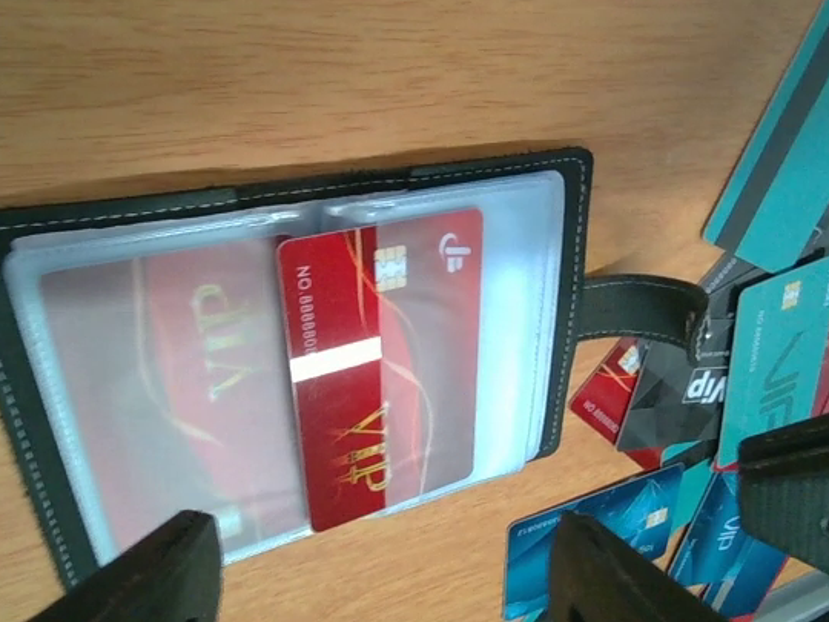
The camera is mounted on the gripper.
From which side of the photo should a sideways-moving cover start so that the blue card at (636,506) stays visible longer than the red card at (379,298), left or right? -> left
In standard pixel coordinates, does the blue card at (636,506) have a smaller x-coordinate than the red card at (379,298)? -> no
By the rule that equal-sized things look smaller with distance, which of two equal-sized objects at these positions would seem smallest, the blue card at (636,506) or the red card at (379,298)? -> the blue card
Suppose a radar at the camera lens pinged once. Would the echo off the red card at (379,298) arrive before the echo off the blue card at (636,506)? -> yes
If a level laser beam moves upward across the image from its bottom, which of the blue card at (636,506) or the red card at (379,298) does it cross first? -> the blue card
